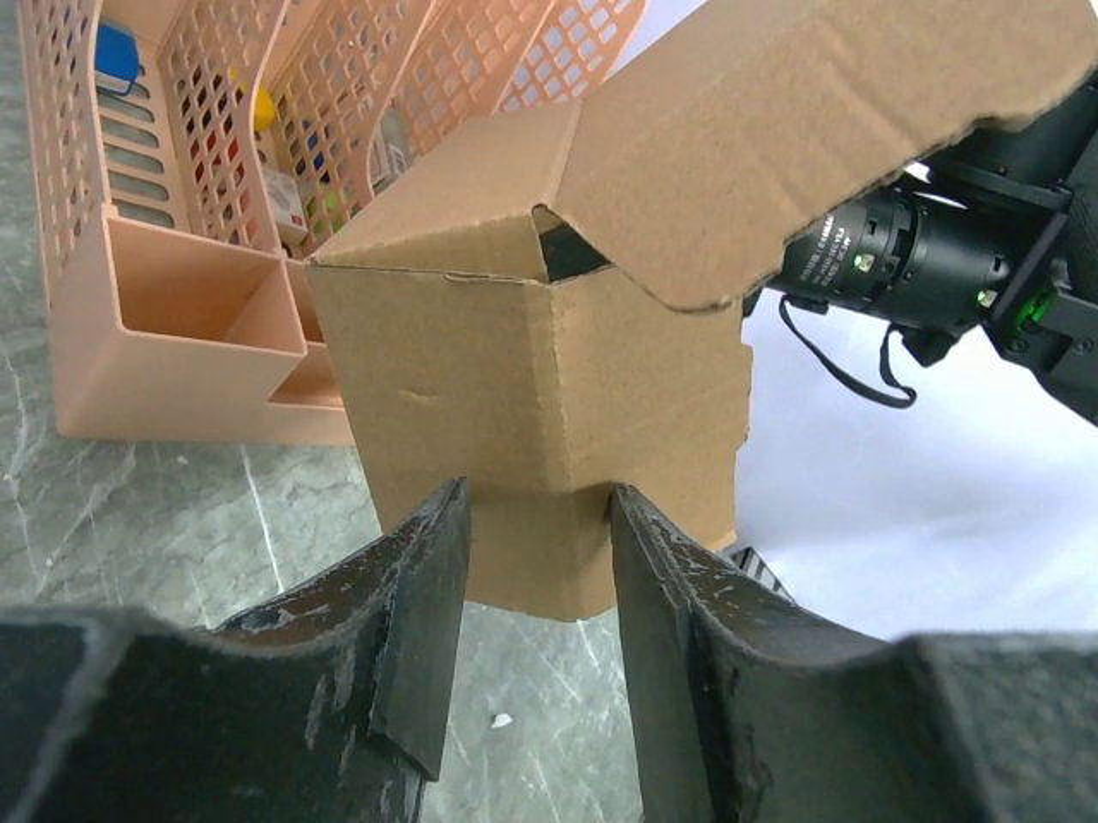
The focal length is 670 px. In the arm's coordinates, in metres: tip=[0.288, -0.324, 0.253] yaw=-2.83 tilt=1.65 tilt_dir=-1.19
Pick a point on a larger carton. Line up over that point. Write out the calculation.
Larger carton: at (508, 378)
Going straight down, the gripper lands at: (552, 500)
Error right in the picture ≈ -0.024 m
Error up in the picture ≈ 0.010 m
Picture right, in the arm's axes = (cos(yaw), sin(yaw)) = (cos(-2.83), sin(-2.83)) = (-0.952, -0.307)
Picture up, in the arm's axes = (-sin(yaw), cos(yaw)) = (0.307, -0.952)
Move = error right × picture right + error up × picture up = -0.024 × (-0.952, -0.307) + 0.010 × (0.307, -0.952) = (0.026, -0.002) m
Goal = tip + move = (0.288, -0.324) + (0.026, -0.002) = (0.314, -0.326) m
Distance to move = √(0.026² + (-0.002)²) = 0.026 m
Lined up already (within 0.02 m)? 0.026 ≥ 0.02, so no
